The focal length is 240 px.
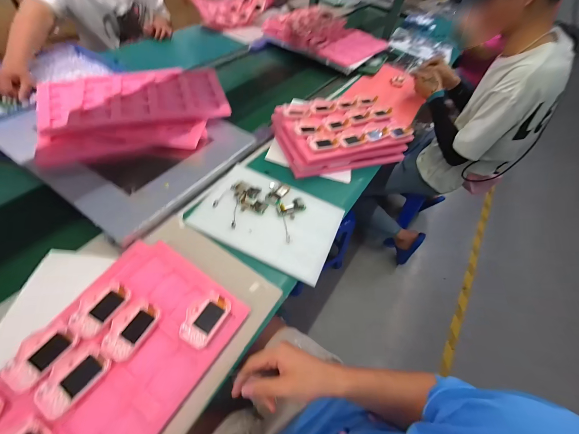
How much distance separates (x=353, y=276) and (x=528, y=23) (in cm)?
115.0

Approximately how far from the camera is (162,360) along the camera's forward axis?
14.84 inches

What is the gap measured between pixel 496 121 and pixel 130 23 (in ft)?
4.889

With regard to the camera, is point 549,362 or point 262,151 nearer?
point 262,151

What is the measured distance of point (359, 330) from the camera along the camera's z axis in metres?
1.282

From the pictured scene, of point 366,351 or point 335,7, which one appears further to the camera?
point 335,7

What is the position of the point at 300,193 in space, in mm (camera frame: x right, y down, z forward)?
(27, -61, 628)

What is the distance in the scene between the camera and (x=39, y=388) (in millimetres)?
330

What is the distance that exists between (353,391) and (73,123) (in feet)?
2.570

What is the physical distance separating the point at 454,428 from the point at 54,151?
810mm

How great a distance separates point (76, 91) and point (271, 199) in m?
0.590

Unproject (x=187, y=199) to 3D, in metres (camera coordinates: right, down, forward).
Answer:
(-0.227, -0.039, 0.548)

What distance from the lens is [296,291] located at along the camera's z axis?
3.437 feet

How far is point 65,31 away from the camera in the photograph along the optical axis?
103.1 cm

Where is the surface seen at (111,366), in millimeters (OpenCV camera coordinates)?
(-262, 221, 360)

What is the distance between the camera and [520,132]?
0.748 m

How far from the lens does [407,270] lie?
1.327 metres

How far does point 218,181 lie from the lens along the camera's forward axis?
60.8 cm

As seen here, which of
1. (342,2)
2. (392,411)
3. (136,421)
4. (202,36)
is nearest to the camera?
(136,421)

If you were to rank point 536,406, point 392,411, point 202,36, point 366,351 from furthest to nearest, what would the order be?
point 366,351 > point 202,36 > point 392,411 > point 536,406

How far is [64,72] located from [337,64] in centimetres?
97.7

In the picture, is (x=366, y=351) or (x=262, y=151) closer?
(x=262, y=151)

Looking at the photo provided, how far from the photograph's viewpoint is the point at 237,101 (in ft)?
2.846
